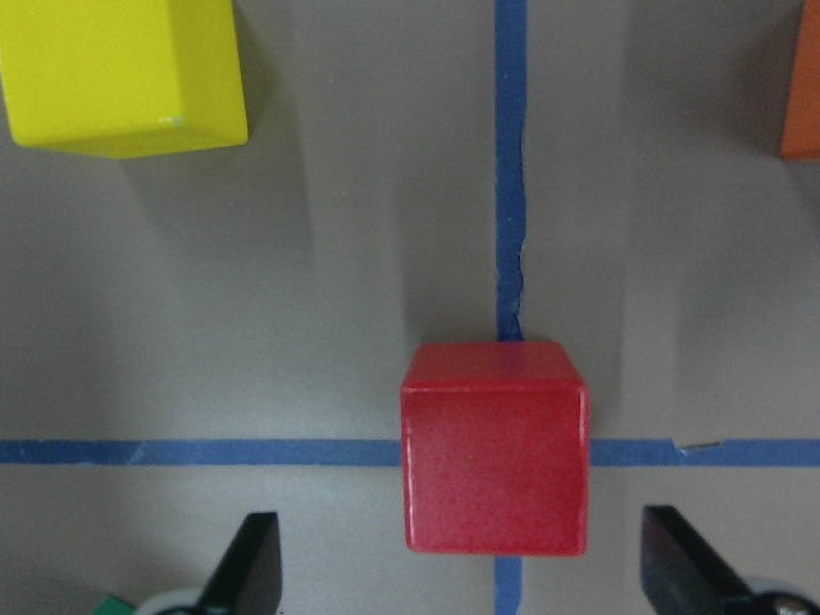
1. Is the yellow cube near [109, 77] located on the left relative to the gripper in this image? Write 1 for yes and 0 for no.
1
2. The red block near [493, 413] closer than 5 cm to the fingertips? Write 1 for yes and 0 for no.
1
